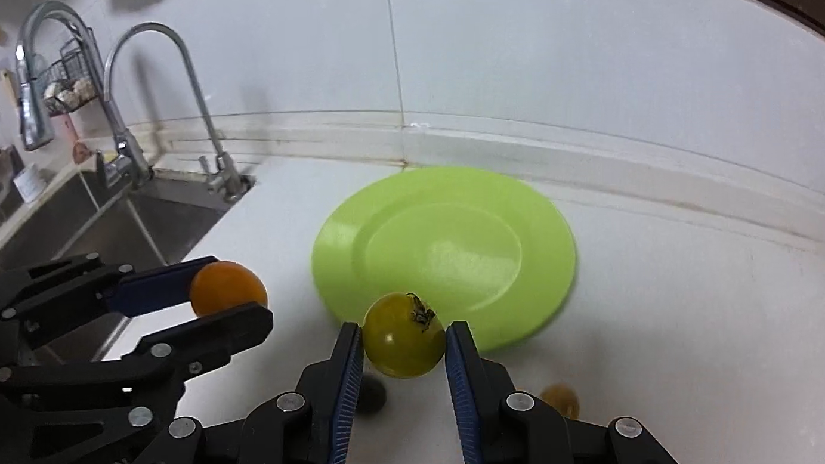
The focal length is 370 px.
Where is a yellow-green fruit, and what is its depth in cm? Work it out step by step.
Location: (401, 333)
Edges: (396, 293), (410, 378)
Size in pixels = √((410 − 396)² + (378 − 293)²) = 86 px
True size ≈ 2.8 cm
Distance = focal length × true size ÷ size in pixels = 370 × 2.8 ÷ 86 = 12.0 cm
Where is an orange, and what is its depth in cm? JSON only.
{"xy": [225, 284], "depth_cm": 13.9}
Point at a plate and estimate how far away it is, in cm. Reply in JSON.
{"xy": [457, 252], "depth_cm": 31.1}
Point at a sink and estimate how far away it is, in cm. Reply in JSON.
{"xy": [119, 229], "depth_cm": 45.5}
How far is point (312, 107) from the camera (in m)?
0.447
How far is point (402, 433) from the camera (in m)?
0.205
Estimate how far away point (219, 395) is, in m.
0.230
